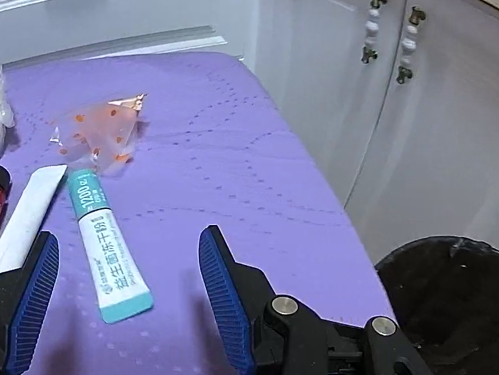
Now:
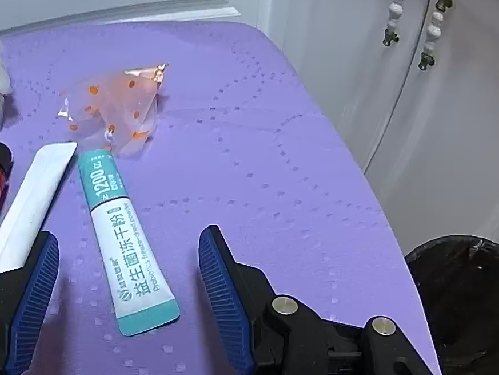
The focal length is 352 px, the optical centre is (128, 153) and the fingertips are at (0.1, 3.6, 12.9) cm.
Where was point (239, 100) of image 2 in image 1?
[213, 123]
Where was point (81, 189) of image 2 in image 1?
[70, 203]
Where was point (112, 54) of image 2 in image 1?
[97, 87]
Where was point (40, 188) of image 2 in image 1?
[35, 203]
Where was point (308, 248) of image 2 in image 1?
[271, 250]
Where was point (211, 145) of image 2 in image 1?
[185, 163]
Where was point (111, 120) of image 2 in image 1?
[95, 145]
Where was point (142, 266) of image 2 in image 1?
[121, 264]
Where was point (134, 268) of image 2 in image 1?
[114, 266]
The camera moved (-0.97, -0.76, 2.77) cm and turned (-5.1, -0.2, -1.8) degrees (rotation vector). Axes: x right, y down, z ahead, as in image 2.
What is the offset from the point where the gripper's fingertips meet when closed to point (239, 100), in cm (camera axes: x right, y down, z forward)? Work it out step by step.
Same point in image 1: (213, 123)
Lens distortion: too large to triangulate
Depth by eye: about 22.6 cm
Right of the camera: about 7.5 cm
Down from the camera: about -3.5 cm
Offset = (right, down, depth) - fingertips = (7.5, -3.5, 22.6) - (0.1, 3.6, 12.9) = (7.4, -7.1, 9.7) cm
Is that point where the fingertips would close? no
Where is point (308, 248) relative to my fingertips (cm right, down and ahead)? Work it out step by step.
Same point in image 1: (271, 250)
Lens distortion: too large to triangulate
Depth by eye: about 14.2 cm
Right of the camera: about 8.3 cm
Down from the camera: about 4.4 cm
Offset = (right, down, depth) - fingertips = (8.3, 4.4, 14.2) - (0.1, 3.6, 12.9) = (8.2, 0.8, 1.3) cm
Is that point where the fingertips would close? no
